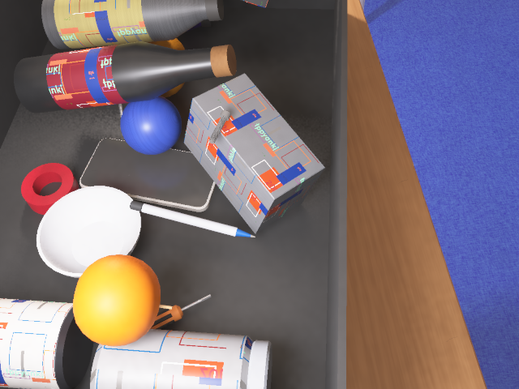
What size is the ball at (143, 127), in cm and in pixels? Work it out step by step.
True span: about 6.5 cm
Endpoints: (122, 133), (181, 119)
Span in the image = sqrt((181 - 122)^2 + (133 - 119)^2) = 61 px
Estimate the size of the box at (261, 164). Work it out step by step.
True span: about 14.7 cm
Endpoints: (205, 92), (295, 207)
Span in the image = sqrt((295 - 205)^2 + (207 - 92)^2) = 146 px
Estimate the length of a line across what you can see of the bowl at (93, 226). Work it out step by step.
True span: about 9.9 cm
Endpoints: (38, 251), (132, 209)
Span in the image = sqrt((132 - 38)^2 + (251 - 209)^2) = 103 px
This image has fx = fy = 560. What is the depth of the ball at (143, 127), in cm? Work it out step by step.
Distance = focal length * true span / span in the image = 560 * 6.5 / 61 = 59.7 cm
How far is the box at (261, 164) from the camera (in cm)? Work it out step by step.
Distance = focal length * true span / span in the image = 560 * 14.7 / 146 = 56.4 cm
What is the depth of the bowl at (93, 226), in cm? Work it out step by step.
Distance = focal length * true span / span in the image = 560 * 9.9 / 103 = 53.8 cm
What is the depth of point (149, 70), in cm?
54.9
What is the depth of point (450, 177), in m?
1.453
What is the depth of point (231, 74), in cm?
54.8
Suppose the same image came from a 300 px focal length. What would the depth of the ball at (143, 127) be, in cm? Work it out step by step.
Distance = focal length * true span / span in the image = 300 * 6.5 / 61 = 32.0 cm
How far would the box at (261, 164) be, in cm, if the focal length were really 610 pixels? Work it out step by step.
Distance = focal length * true span / span in the image = 610 * 14.7 / 146 = 61.4 cm
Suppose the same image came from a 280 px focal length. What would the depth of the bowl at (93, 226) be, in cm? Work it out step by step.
Distance = focal length * true span / span in the image = 280 * 9.9 / 103 = 26.9 cm
